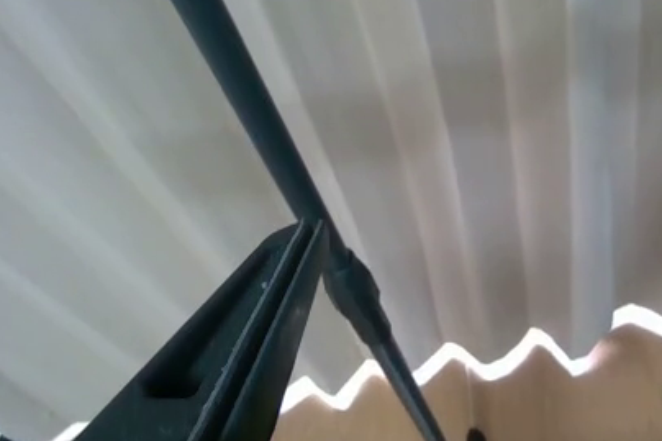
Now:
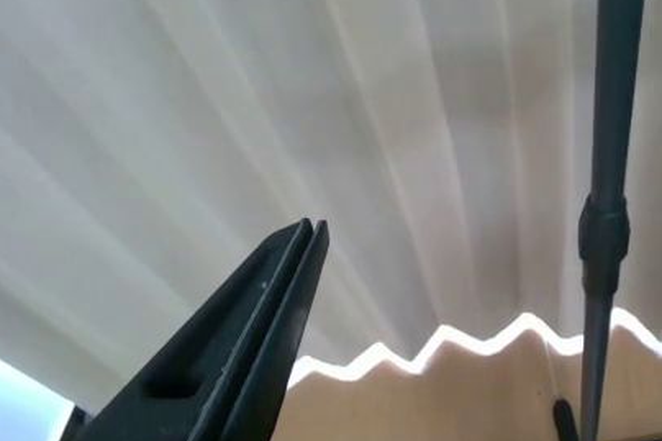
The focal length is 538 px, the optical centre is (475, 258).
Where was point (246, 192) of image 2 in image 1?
[141, 230]
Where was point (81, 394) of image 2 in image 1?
[8, 425]
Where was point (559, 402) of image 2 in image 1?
[472, 431]
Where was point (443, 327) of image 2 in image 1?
[362, 355]
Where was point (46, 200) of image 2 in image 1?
out of view
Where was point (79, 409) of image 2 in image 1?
[5, 438]
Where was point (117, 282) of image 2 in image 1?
[26, 316]
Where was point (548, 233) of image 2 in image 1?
[449, 266]
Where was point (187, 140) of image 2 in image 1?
[73, 181]
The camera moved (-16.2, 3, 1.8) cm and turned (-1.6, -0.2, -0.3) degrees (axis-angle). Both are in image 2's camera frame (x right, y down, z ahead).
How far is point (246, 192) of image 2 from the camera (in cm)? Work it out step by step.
Same point in image 1: (141, 230)
Lens distortion: small
With the camera's turn undone = (141, 230) rotated by (1.6, 0.2, 0.3) degrees = (143, 213)
Parallax in x = 143 - 246 = -103 px
Pixels from centre = 143 - 475 = -332 px
Depth = (focal length * move right - pixels from centre * move ahead) / parallax = (538 * (-16.2) - (-332) * 1.8) / (-103) = (-8715.6 - (-597.6)) / (-103) = -8118 / (-103) = 78.8 cm
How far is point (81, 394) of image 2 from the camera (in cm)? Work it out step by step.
Same point in image 1: (8, 425)
Lens distortion: small
With the camera's turn undone = (8, 425) rotated by (1.6, 0.2, 0.3) degrees = (14, 406)
Parallax in x = 14 - 81 = -67 px
Pixels from centre = 14 - 475 = -461 px
Depth = (focal length * move right - pixels from centre * move ahead) / parallax = (538 * (-16.2) - (-461) * 1.8) / (-67) = (-8715.6 - (-829.8)) / (-67) = -7885.8 / (-67) = 117.7 cm
